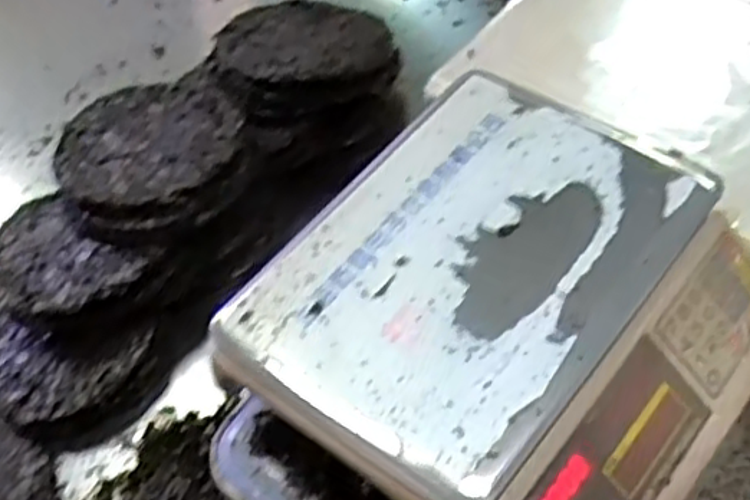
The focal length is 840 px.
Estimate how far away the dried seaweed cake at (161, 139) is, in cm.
91.0
